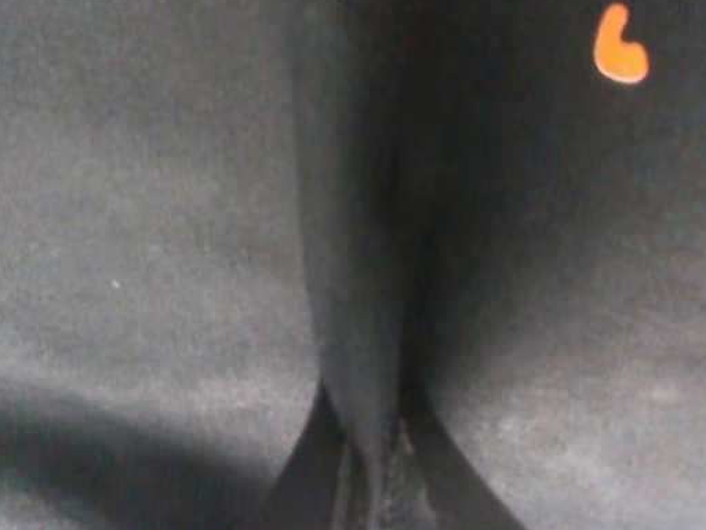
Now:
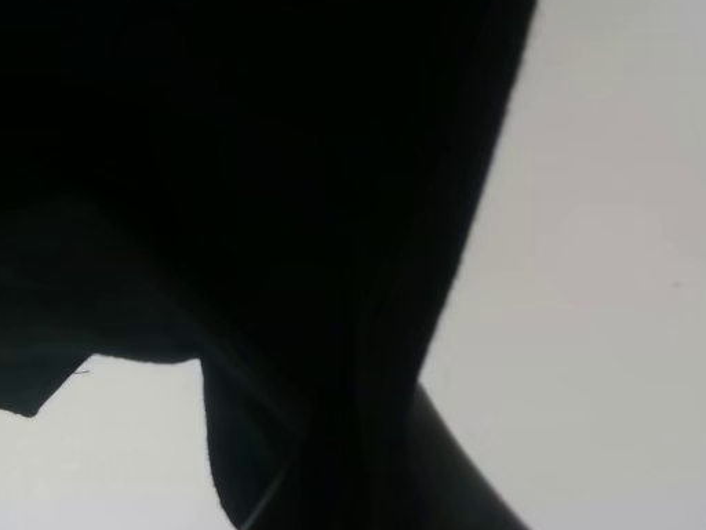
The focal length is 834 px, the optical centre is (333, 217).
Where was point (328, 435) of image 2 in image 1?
on the gripper
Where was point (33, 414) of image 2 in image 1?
out of view
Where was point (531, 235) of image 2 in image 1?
out of view
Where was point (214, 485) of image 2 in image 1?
out of view
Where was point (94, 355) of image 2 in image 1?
out of view
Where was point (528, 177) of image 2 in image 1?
out of view
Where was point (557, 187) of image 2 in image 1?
out of view
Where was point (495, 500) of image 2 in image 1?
on the gripper
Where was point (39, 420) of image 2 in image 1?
out of view
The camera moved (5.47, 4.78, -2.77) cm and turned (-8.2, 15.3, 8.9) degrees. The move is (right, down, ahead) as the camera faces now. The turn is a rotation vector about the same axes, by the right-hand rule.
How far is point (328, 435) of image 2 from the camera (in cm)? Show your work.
Same point in image 1: it moves with the camera, so can't triangulate
Depth: about 10.3 cm
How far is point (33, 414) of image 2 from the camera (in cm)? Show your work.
Same point in image 1: out of view, so can't triangulate
Depth: about 22.4 cm
